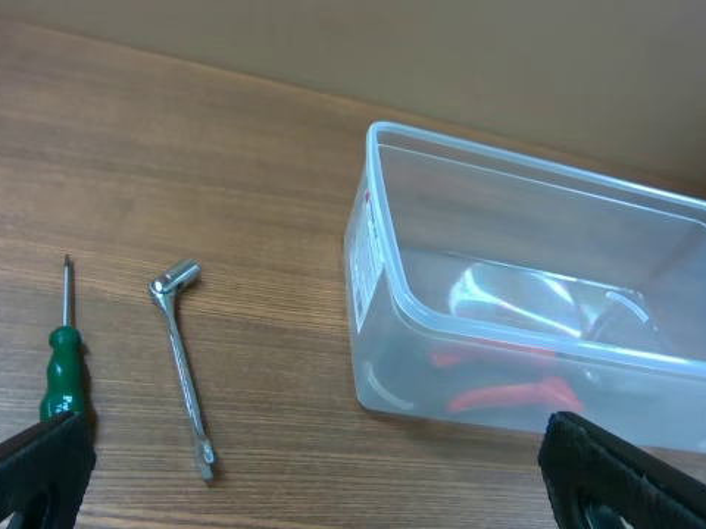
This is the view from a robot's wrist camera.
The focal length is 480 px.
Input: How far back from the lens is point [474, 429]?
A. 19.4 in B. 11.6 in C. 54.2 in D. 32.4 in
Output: B.
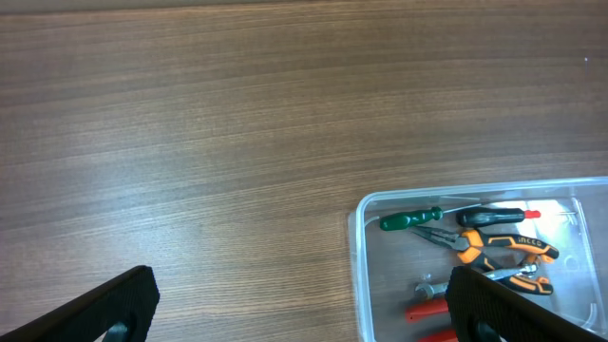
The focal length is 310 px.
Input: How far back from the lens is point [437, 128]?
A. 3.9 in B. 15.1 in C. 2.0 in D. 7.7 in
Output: B.
